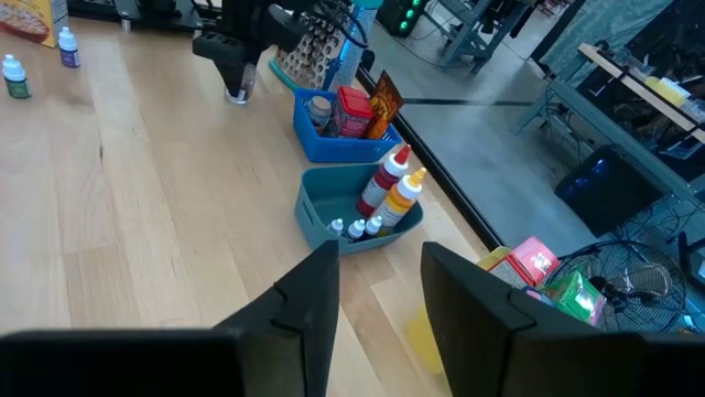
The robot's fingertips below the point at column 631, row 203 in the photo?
yes
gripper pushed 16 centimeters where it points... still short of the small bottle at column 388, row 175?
yes
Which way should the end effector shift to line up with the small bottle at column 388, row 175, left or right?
right
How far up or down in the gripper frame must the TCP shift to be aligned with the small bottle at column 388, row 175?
down by 7.9 centimeters
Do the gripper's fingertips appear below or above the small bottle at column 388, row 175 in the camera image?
below
